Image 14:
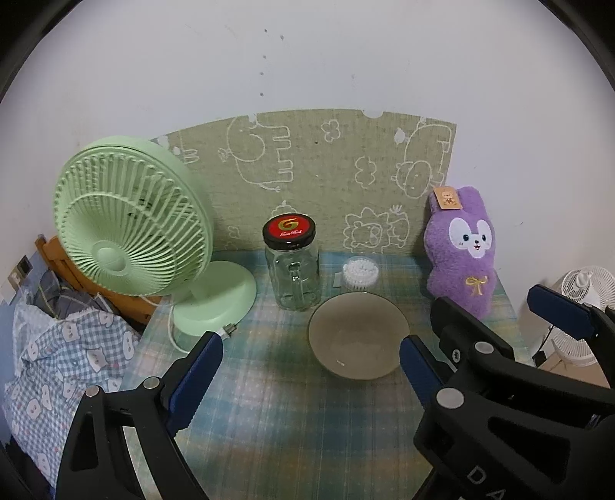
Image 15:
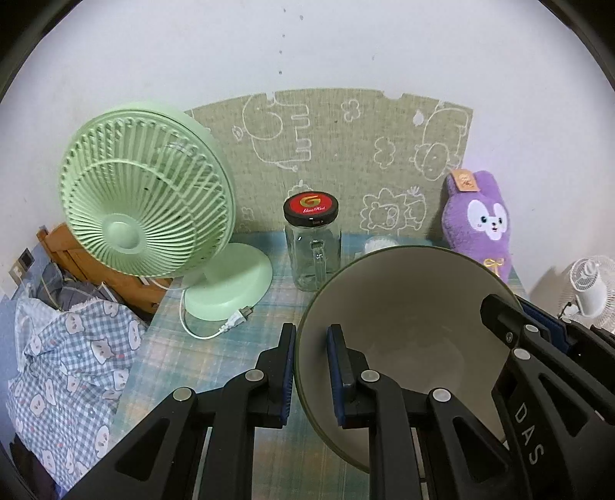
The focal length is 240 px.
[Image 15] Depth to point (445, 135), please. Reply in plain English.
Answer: It's 0.292 m away.
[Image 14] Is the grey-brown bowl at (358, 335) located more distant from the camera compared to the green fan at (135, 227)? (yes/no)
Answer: Yes
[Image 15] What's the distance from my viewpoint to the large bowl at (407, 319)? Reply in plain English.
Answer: It's 0.141 m away.
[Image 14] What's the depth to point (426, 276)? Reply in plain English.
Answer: Looks like 0.416 m.
